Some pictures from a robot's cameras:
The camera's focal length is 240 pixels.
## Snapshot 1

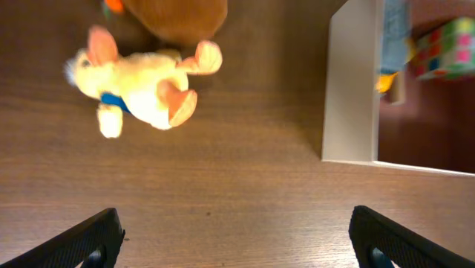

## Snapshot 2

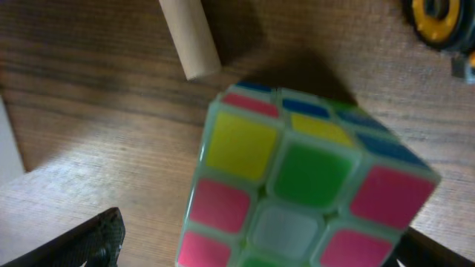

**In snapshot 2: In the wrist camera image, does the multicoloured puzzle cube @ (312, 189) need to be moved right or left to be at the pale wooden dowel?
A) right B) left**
B)

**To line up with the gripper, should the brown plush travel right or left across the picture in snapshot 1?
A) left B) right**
B)

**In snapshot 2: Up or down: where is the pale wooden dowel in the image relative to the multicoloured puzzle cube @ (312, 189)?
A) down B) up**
B)

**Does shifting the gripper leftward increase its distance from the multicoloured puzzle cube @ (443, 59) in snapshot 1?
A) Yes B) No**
A)

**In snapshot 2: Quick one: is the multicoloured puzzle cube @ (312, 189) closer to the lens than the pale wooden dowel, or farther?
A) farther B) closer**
B)

